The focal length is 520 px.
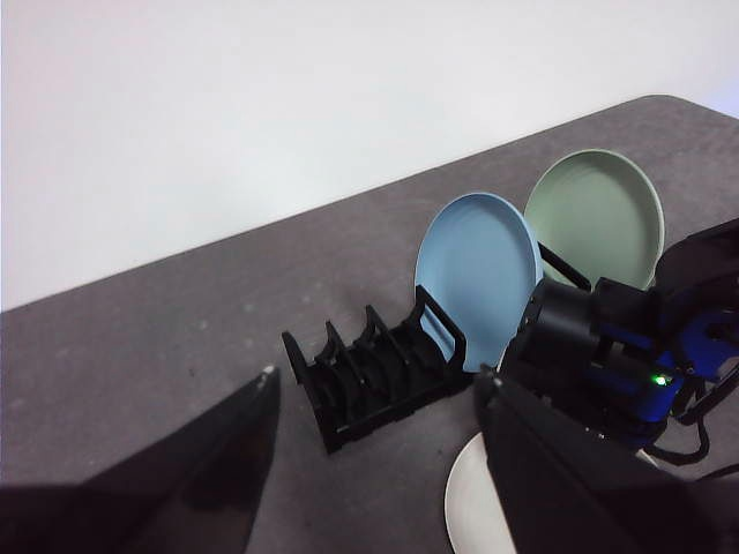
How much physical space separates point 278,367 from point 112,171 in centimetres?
38.5

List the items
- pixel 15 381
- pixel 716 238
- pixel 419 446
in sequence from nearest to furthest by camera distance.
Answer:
pixel 716 238, pixel 419 446, pixel 15 381

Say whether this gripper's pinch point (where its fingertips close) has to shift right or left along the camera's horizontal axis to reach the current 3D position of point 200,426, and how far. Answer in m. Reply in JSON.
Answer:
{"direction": "left", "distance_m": 0.034}

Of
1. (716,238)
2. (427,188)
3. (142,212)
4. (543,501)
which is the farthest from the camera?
(427,188)

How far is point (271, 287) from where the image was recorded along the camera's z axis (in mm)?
766

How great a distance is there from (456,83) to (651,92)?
0.468 m

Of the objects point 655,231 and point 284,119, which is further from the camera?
point 284,119

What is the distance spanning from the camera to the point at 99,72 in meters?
0.683

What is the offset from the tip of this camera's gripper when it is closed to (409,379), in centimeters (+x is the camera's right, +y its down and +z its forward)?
(3.3, 8.3, 46.0)

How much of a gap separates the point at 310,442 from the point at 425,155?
1.914 feet

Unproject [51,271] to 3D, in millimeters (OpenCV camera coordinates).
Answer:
(-495, -9, 799)

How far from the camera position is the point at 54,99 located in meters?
0.679

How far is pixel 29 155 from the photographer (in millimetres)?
700

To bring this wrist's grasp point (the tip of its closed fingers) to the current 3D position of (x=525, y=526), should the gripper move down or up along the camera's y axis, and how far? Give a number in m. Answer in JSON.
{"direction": "down", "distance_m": 0.019}

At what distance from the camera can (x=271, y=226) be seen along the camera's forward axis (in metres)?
0.893

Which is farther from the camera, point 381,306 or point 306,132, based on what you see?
point 306,132

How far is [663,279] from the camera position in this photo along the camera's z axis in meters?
0.317

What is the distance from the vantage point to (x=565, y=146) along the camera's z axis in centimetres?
96.8

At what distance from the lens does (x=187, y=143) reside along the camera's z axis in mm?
778

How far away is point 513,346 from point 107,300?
0.653 meters

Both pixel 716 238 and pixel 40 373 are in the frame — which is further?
pixel 40 373

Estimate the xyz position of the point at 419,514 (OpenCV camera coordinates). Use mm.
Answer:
(38, 221, 491)

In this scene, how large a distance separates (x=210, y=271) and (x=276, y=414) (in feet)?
2.385

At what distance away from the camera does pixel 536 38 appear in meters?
0.902

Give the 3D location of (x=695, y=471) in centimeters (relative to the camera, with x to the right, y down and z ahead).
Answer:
(29.5, 18.0, 49.0)

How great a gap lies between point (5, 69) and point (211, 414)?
0.739 metres

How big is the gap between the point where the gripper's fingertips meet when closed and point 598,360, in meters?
0.246
